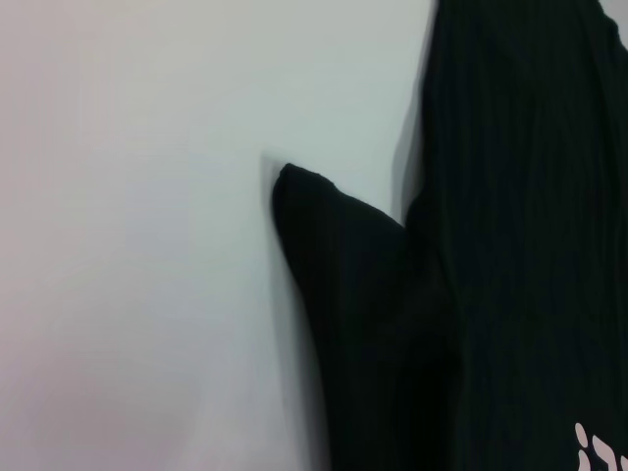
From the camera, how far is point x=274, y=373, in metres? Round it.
0.19
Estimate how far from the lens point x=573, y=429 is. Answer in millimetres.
325
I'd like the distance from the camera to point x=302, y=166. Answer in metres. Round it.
0.23
